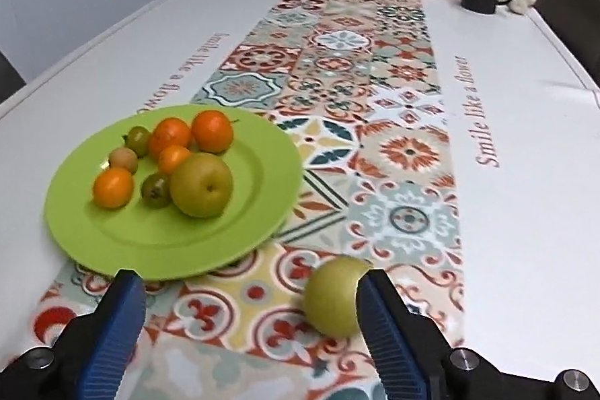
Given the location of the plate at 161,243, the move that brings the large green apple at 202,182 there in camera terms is 1.3 inches left, 1.8 inches down and 0.2 inches forward.
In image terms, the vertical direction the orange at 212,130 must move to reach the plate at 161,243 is down.
